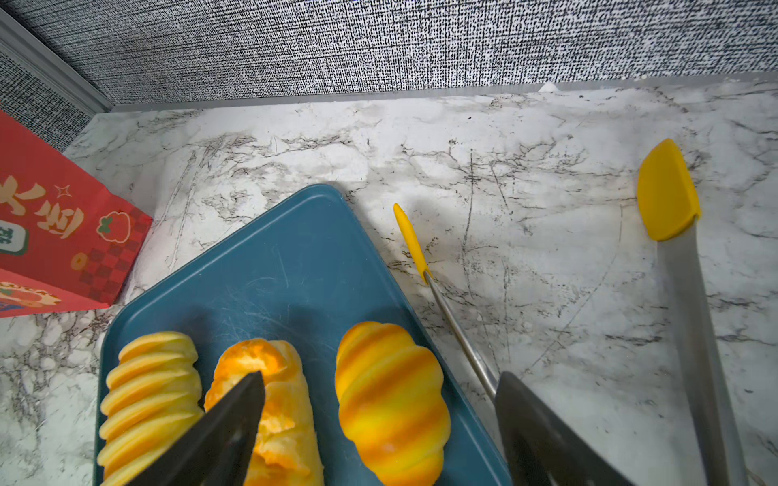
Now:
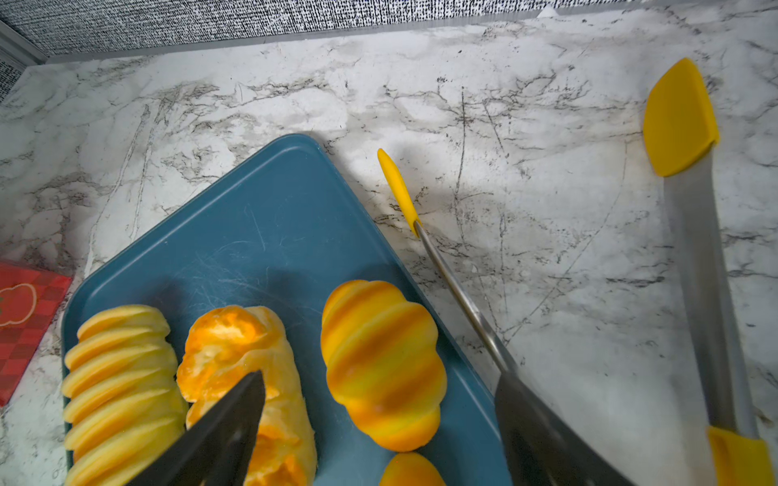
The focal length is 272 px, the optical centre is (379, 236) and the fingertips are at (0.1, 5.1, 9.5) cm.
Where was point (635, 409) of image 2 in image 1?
[636, 468]
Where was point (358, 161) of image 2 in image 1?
[376, 211]
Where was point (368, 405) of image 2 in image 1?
[376, 442]
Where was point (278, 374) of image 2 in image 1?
[295, 406]
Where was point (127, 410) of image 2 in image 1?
[157, 430]
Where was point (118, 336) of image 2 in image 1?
[154, 360]
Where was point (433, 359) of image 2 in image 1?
[438, 402]
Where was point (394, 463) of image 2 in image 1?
out of view
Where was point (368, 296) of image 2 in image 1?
[380, 337]
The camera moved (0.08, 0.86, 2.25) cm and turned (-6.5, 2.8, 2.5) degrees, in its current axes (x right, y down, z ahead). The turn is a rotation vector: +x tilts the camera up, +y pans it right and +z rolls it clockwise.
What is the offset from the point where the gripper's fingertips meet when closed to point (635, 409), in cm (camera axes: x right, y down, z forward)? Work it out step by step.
Match in image 1: (636, 468)
Lens distortion: small
Corrected for the turn = (636, 468) rotated by (6.5, -2.8, -2.5) degrees = (601, 402)
Disparity in x = 601 - 635 = -34 px
Pixels from centre = 601 - 379 = 222 px
Depth = (focal length * move right - pixels from centre * move ahead) / disparity = (272 * 0.08 - 222 * 2.25) / (-34) = (21.76 - 499.5) / (-34) = -477.74 / (-34) = 14.1 cm
Right of the camera ≈ 13.3 cm
Down from the camera ≈ 8.4 cm
Offset = (right, down, depth) - fingertips = (13.3, 8.4, 14.1) - (0.1, 5.1, 9.5) = (13.2, 3.3, 4.6) cm
If I closed now, would that point be between the fingertips? no
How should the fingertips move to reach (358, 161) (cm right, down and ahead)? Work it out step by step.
Match in image 1: (376, 211)
Lens distortion: small, but non-square pixels can throw off triangulation
Depth by eye ≈ 23.8 cm
Right of the camera ≈ -1.8 cm
Down from the camera ≈ -6.1 cm
Offset = (right, down, depth) - fingertips = (-1.8, -6.1, 23.8) - (0.1, 5.1, 9.5) = (-1.9, -11.2, 14.3) cm
If I closed now, would that point be between the fingertips? no
